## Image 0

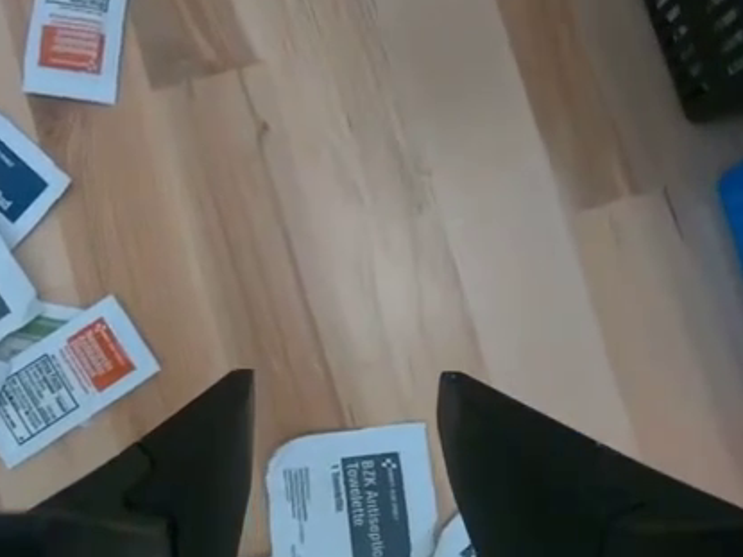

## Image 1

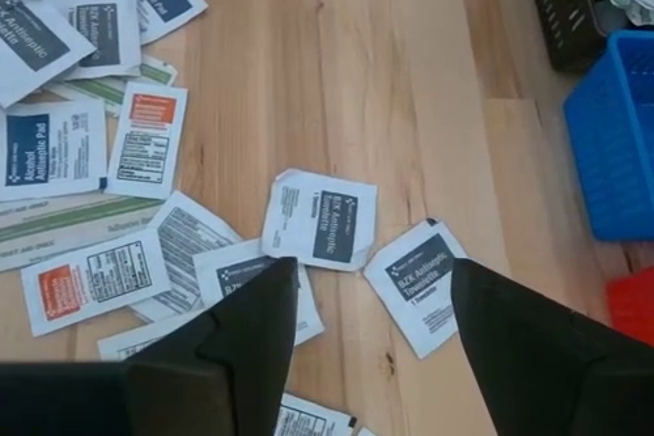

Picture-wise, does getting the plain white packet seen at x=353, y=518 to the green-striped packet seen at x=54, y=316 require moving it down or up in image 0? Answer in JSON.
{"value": "up"}
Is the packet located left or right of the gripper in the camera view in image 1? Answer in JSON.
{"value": "left"}
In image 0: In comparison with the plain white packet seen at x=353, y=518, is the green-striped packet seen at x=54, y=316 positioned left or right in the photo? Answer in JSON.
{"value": "left"}
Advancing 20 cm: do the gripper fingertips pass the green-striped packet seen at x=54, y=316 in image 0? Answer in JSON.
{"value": true}
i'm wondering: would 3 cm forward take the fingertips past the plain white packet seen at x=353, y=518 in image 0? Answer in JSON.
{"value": false}
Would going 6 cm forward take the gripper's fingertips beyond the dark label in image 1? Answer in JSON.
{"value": false}
